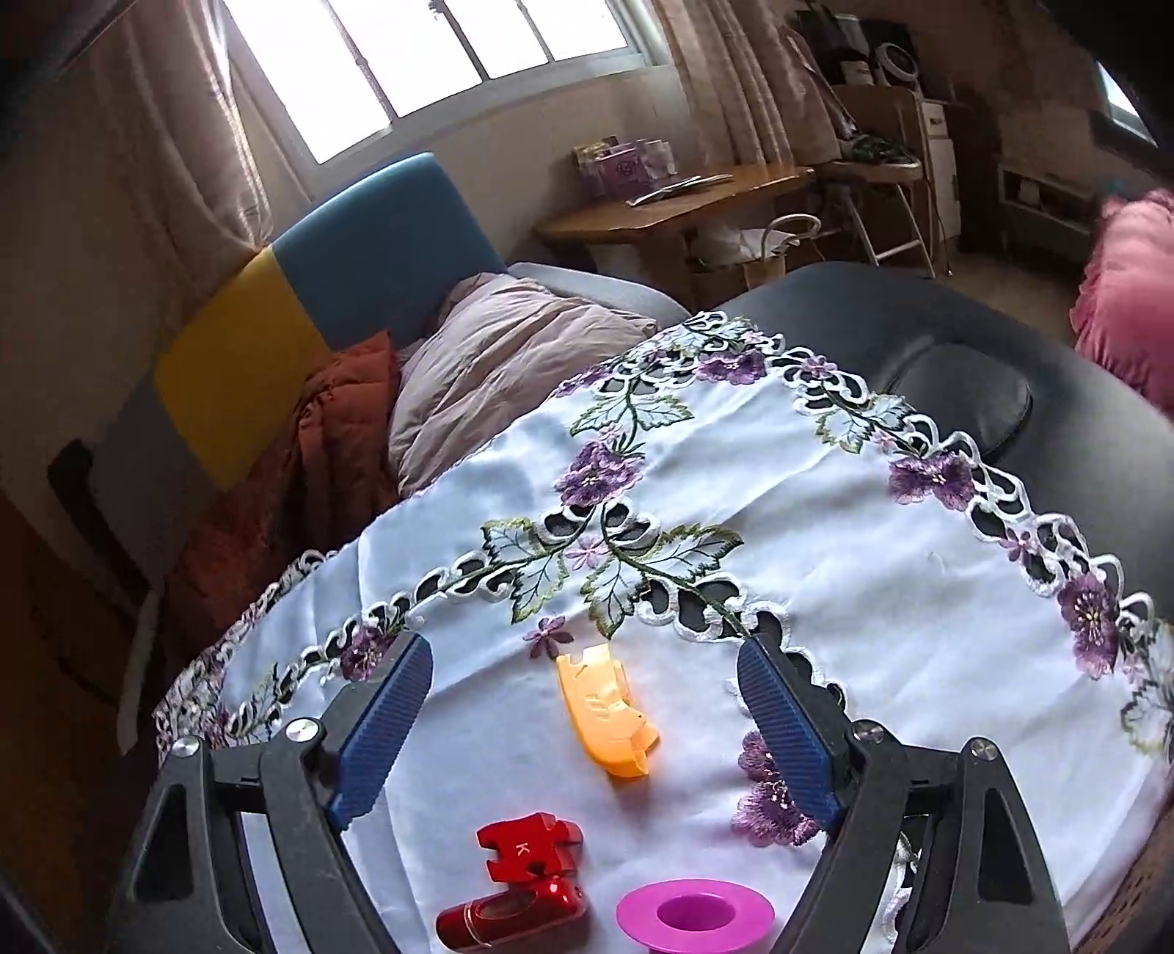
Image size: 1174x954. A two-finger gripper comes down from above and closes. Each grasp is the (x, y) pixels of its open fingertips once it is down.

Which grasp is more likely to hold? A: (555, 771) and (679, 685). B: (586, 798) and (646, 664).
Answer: A

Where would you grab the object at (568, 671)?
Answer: [[562, 737], [656, 686]]

